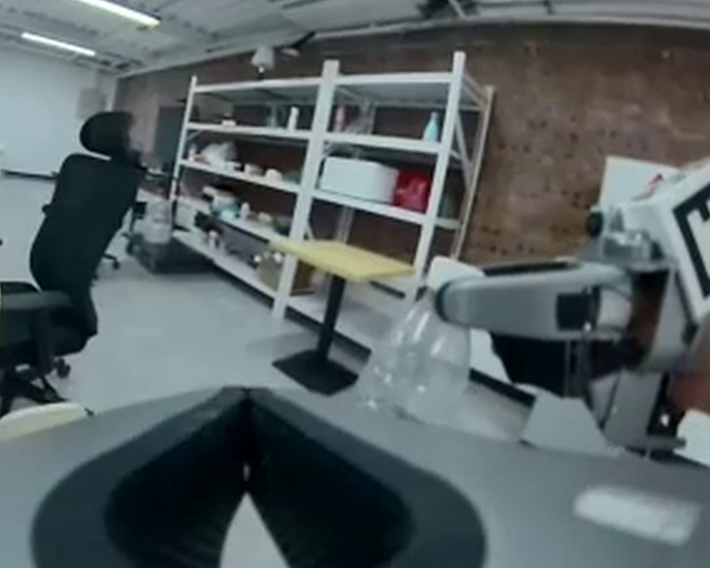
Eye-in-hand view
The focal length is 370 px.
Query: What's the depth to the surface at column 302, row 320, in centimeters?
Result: Approximately 284.9 centimeters.
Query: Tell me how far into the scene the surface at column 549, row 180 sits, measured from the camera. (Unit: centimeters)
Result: 234.0 centimeters or so.
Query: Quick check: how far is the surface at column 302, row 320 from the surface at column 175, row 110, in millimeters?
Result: The distance is about 3103 millimeters.
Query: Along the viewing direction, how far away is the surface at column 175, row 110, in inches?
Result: 151.7 inches.
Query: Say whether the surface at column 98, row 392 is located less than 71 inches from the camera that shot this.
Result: Yes
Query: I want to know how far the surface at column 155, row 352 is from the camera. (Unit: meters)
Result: Roughly 1.752 meters.
